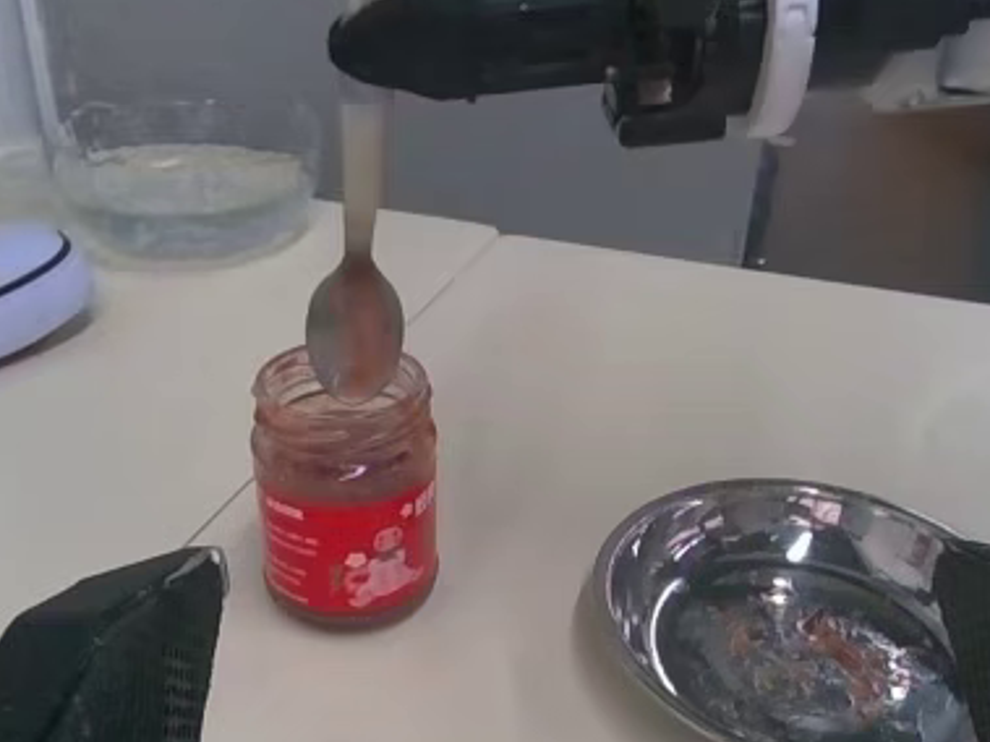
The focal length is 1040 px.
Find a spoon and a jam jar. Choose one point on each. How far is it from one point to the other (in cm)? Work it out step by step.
Spoon: pixel (353, 322), depth ≈ 28.4 cm
Jam jar: pixel (343, 468), depth ≈ 29.4 cm
Offset in the image plane ≈ 4.0 cm
Depth offset = 29.4 - 28.4 = 1.0 cm
Distance = √(offset in the image plane² + depth offset²) = √(4.0² + 1.0²) = 4.1 cm
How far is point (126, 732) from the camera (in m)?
0.075
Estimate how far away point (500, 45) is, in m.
0.244
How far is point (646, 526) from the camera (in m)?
0.346
